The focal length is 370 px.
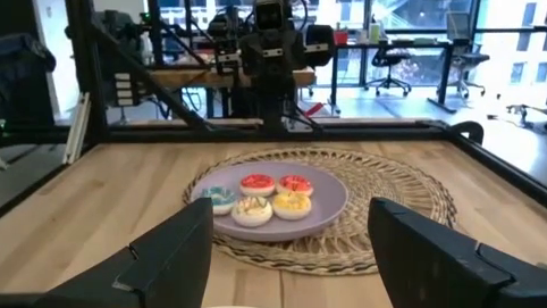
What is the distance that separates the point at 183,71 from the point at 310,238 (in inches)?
62.08

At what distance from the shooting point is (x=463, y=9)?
4.122 metres

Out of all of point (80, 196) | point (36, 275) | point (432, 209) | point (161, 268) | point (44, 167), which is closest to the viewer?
point (161, 268)

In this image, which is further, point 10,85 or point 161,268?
point 10,85

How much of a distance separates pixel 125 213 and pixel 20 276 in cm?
14.3

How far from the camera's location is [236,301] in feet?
1.081

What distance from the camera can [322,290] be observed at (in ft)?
1.133

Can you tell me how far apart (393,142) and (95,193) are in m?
0.561

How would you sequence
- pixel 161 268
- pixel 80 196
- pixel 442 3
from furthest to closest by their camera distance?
pixel 442 3, pixel 80 196, pixel 161 268

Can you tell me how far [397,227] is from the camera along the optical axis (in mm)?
88

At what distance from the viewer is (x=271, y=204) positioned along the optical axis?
48.1cm

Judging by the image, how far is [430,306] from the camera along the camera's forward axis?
7.6cm

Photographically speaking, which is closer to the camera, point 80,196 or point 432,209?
point 432,209

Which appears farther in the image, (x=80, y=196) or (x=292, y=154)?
(x=292, y=154)

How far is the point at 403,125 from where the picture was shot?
2.719ft

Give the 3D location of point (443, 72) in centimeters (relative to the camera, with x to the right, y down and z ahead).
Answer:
(193.3, -93.1, 423.8)

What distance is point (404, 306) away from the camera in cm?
8.7

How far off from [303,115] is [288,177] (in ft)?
0.960

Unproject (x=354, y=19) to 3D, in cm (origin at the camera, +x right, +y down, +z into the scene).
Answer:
(91.1, -150.6, 416.5)

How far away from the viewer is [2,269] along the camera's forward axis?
0.365 meters

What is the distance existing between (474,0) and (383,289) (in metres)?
4.657

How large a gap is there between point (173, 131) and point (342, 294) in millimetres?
534

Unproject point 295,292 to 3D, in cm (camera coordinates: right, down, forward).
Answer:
(2.0, 12.8, 34.2)
